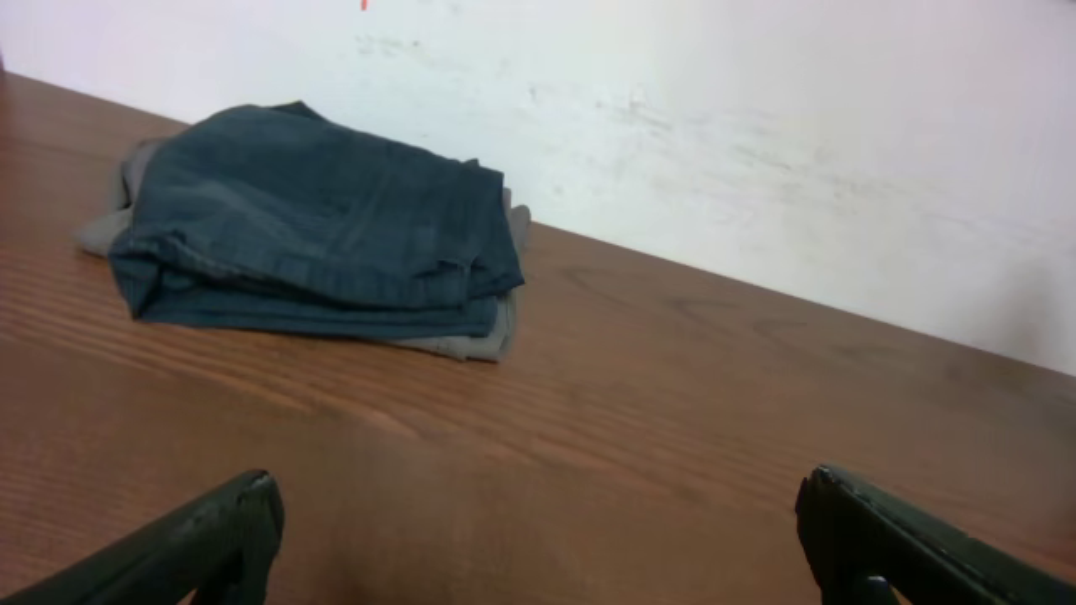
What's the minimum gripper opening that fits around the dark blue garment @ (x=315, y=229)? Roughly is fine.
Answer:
26 centimetres
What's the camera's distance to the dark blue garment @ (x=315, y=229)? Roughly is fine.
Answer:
38 centimetres
